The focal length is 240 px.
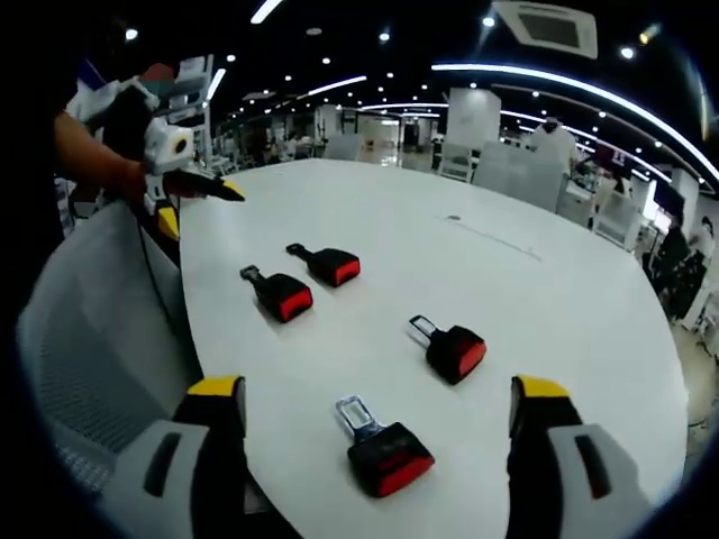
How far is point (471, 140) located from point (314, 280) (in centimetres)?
495.8

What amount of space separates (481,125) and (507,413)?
202.47 inches

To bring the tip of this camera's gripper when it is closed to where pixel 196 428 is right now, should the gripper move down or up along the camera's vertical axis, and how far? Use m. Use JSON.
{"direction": "up", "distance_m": 0.017}

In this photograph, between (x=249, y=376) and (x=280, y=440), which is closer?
(x=280, y=440)

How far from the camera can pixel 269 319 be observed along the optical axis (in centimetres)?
26.5

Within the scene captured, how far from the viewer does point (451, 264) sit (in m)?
0.384

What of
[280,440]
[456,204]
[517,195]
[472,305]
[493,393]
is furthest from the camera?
[517,195]

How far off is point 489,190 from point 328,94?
6193mm

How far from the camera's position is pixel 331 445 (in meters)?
0.151

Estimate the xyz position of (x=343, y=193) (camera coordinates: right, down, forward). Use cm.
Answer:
(-7.8, -27.2, 74.3)

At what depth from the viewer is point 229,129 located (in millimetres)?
4502

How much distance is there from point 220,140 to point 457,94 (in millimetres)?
5448

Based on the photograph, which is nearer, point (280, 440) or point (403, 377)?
point (280, 440)

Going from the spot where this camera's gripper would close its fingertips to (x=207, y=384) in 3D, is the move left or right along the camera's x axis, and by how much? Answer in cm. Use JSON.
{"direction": "left", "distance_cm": 6.3}

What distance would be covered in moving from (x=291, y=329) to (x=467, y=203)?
2.306 feet

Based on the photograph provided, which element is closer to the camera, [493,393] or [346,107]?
[493,393]

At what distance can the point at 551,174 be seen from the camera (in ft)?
2.520

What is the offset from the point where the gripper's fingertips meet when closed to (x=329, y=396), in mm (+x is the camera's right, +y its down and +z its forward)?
(-37, 43, 63)

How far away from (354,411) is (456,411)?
90 mm

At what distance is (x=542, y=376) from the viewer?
19.4 centimetres

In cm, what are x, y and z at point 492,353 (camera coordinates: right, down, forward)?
(13.9, 8.4, 22.9)

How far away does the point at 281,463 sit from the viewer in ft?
0.433

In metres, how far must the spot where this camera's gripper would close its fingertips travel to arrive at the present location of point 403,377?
0.094

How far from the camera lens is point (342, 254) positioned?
33.9 cm

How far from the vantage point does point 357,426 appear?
166mm

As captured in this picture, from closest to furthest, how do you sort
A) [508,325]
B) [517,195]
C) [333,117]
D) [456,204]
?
[508,325] → [456,204] → [517,195] → [333,117]

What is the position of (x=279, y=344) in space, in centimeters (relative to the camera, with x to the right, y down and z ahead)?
(-9.4, 7.2, 23.6)
